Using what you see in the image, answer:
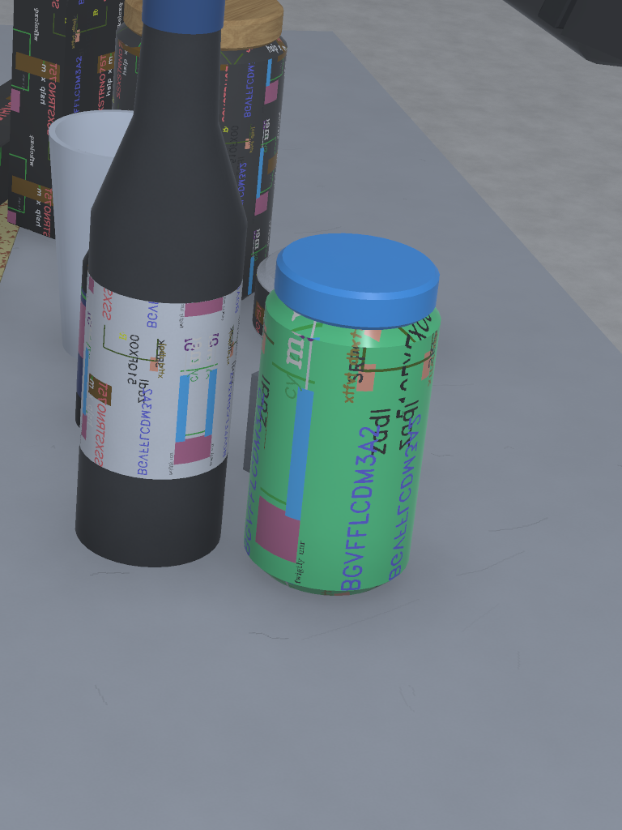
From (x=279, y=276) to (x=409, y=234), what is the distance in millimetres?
411

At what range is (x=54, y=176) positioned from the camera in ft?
3.106

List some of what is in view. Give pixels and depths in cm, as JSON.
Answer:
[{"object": "jar", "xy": [342, 412], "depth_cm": 76.7}]

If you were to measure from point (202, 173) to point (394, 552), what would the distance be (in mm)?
169

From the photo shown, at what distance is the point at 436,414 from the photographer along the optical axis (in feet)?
3.167

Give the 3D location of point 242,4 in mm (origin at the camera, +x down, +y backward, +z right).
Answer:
(-203, -1012, -34)

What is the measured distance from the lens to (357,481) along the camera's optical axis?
0.781m

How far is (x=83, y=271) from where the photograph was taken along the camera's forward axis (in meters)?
0.891

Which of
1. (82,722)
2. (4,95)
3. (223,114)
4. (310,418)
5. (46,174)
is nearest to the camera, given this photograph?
(82,722)

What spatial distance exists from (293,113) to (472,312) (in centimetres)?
32.1

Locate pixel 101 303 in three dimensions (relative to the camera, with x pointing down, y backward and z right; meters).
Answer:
(-0.042, -0.776, -0.079)

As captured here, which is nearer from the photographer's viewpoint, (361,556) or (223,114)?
(361,556)

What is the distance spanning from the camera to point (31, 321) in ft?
3.335

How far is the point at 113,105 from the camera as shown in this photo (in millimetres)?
1027

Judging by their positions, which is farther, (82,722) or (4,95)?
(4,95)

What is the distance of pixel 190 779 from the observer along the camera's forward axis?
27.36 inches

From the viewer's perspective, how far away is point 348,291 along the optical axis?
2.463ft

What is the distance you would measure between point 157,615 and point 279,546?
5.5cm
